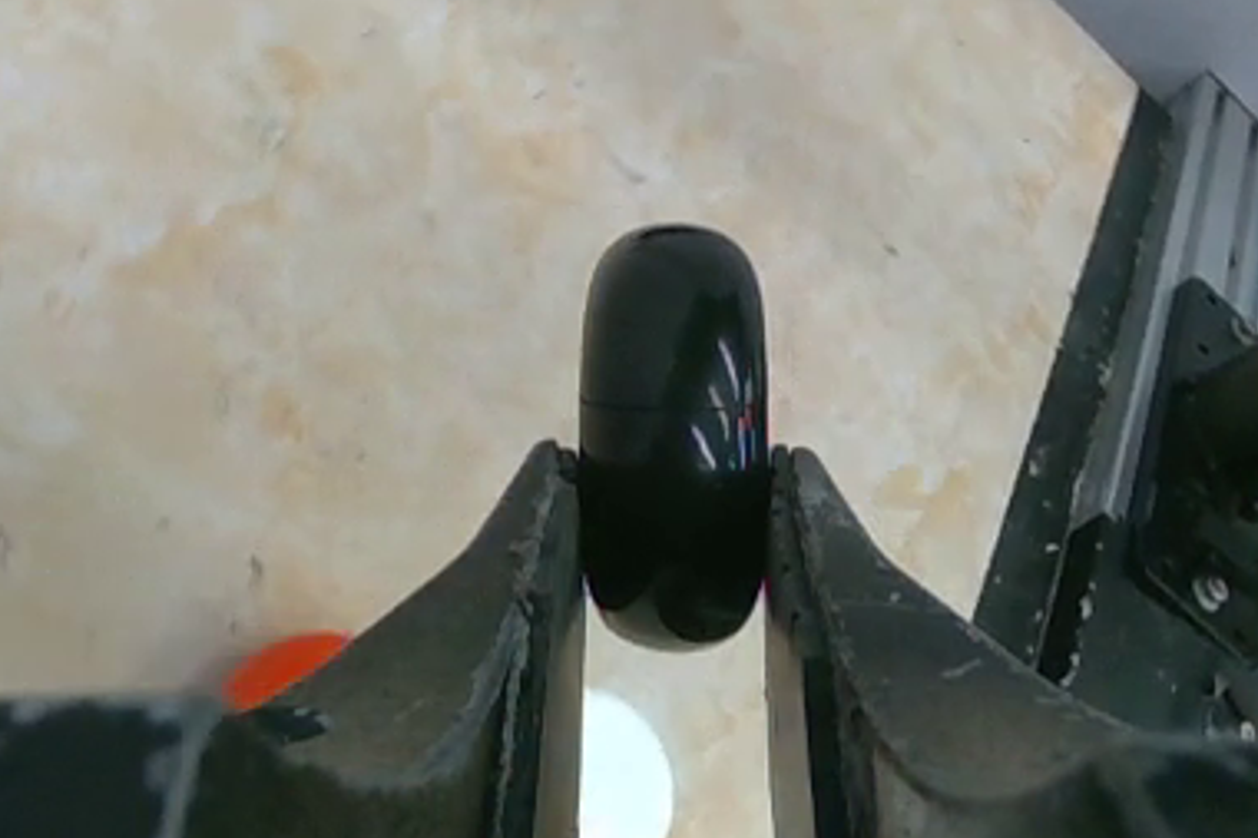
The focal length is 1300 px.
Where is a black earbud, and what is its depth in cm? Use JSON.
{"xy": [677, 359], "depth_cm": 13.2}
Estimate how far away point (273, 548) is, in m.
0.304
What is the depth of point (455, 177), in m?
0.395
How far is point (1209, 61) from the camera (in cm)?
77.2
